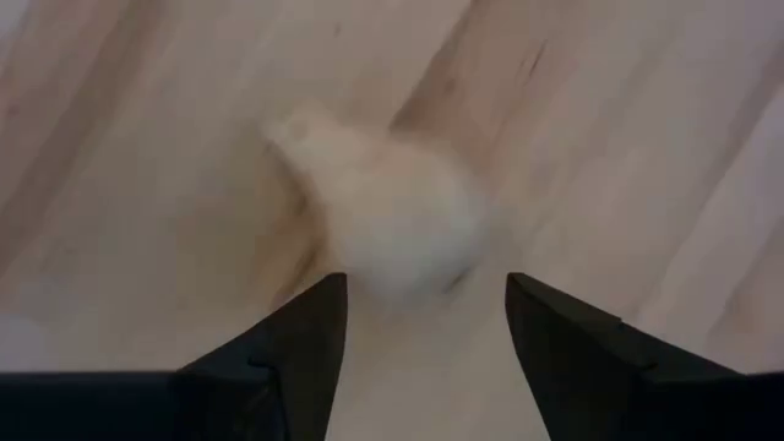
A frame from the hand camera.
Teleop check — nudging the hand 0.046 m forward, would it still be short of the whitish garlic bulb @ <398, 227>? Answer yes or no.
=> No
